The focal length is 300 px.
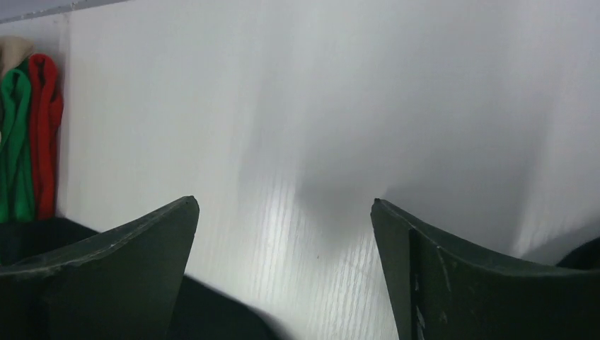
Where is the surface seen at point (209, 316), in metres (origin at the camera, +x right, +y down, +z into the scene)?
(-0.061, 0.103, 0.209)

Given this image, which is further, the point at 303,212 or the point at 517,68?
the point at 303,212

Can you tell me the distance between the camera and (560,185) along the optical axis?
0.12 meters

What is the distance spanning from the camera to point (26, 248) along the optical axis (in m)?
0.31

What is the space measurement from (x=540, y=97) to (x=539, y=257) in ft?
0.21

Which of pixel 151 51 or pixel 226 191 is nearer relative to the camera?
pixel 226 191

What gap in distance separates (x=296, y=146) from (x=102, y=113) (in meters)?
0.22

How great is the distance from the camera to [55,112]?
0.32 meters

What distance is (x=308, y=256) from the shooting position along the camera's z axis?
6.86 inches

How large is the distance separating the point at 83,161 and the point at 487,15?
35.1 centimetres

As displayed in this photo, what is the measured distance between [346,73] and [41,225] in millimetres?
353

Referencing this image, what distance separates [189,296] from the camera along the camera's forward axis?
22.0 cm

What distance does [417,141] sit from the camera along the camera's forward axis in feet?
0.48

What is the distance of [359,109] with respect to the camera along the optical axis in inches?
6.37

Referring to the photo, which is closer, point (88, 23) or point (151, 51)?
point (151, 51)

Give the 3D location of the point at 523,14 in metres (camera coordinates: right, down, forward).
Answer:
(0.096, -0.065, 0.127)

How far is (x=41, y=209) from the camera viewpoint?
1.047 feet
